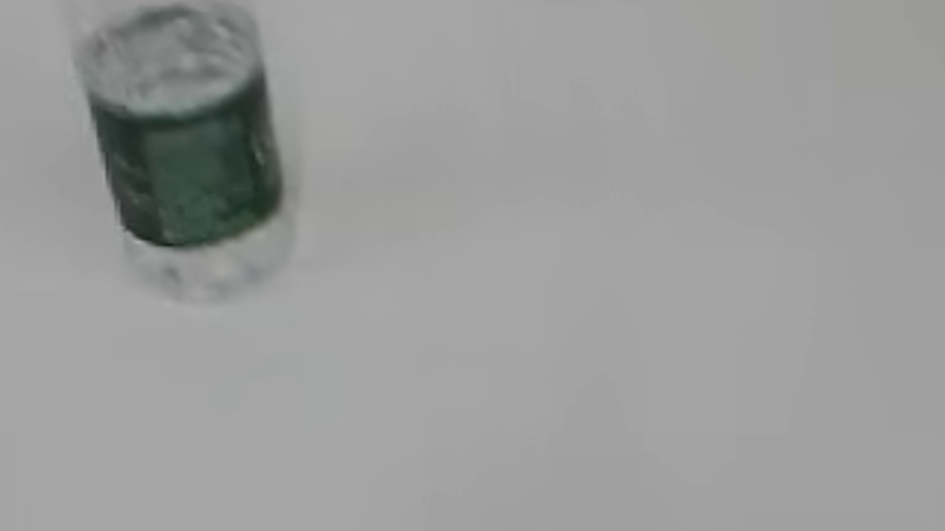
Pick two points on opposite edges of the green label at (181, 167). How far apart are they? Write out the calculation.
Real span ≈ 5.4 cm
Edge pixels: (109, 179), (274, 153)
Apparent span = sqrt((274 - 109)^2 + (179 - 153)^2) = 167 px
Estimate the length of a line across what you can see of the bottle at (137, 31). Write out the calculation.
Real span ≈ 5.5 cm
Edge pixels: (74, 47), (248, 4)
Apparent span = sqrt((248 - 74)^2 + (47 - 4)^2) = 179 px
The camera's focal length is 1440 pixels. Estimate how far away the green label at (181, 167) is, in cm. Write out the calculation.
Depth = focal length * real span / apparent span = 1440 * 5.4 / 167 = 46.6 cm
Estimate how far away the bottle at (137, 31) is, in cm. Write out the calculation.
Depth = focal length * real span / apparent span = 1440 * 5.5 / 179 = 44.2 cm
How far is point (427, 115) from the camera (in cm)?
56.0
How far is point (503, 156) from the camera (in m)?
0.542
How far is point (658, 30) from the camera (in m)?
0.586
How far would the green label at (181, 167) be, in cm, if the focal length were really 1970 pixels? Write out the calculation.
Depth = focal length * real span / apparent span = 1970 * 5.4 / 167 = 63.7 cm
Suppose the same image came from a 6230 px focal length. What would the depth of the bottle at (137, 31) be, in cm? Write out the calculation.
Depth = focal length * real span / apparent span = 6230 * 5.5 / 179 = 191.4 cm
